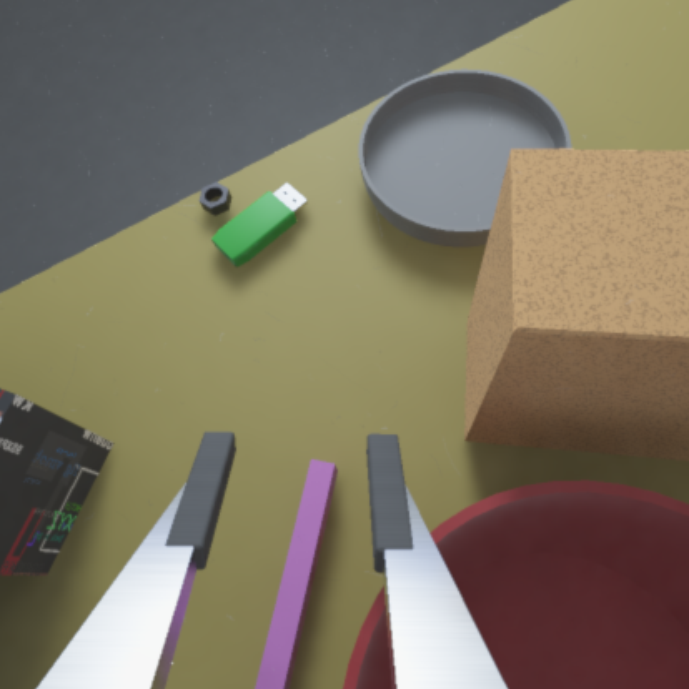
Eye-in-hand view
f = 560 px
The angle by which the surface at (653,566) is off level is 64 deg.
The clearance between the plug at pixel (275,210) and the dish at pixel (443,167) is 27 mm.
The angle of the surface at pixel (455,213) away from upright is 90 deg.
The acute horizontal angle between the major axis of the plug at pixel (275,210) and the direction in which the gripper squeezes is 43 deg.
